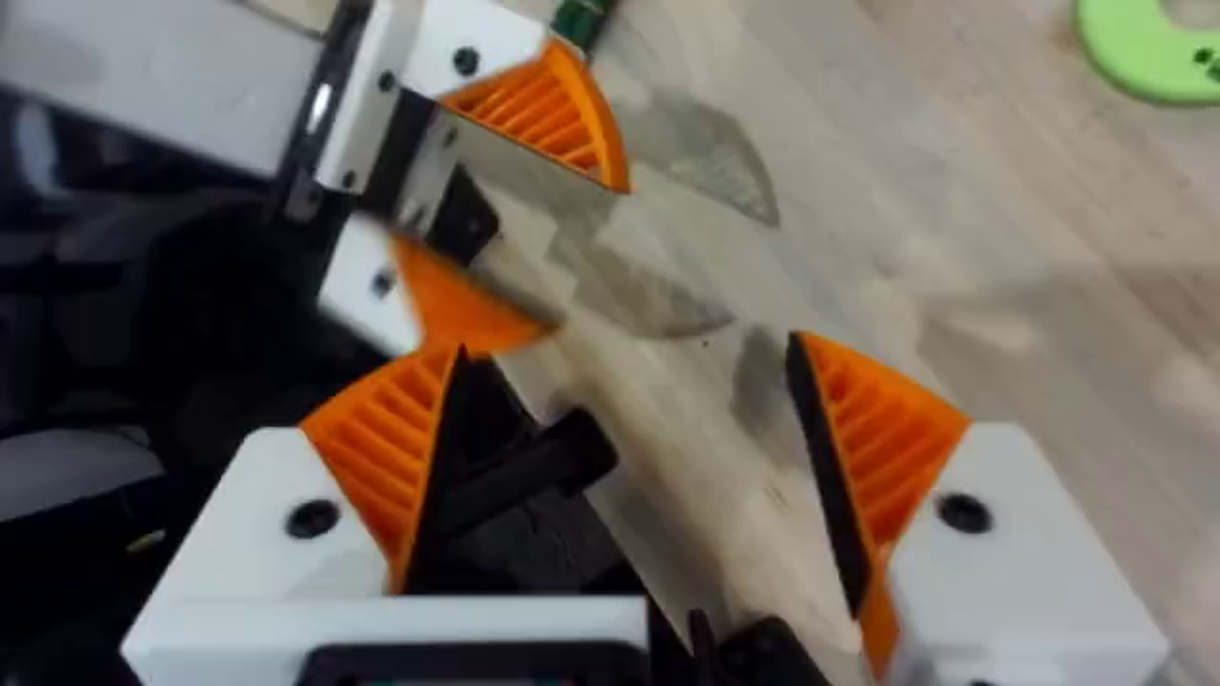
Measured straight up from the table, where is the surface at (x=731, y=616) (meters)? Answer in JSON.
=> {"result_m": 0.000}
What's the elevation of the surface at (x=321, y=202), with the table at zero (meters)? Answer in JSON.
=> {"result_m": 0.191}
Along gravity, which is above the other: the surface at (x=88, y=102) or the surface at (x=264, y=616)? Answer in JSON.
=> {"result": "surface at (x=264, y=616)"}
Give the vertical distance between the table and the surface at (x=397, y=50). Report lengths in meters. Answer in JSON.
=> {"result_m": 0.191}
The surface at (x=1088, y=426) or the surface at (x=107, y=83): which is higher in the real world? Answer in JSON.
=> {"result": "surface at (x=107, y=83)"}
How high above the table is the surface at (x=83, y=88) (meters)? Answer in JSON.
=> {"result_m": 0.261}
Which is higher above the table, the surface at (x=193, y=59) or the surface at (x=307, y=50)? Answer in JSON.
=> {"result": "surface at (x=193, y=59)"}
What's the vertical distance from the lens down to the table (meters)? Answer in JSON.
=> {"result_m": 0.384}
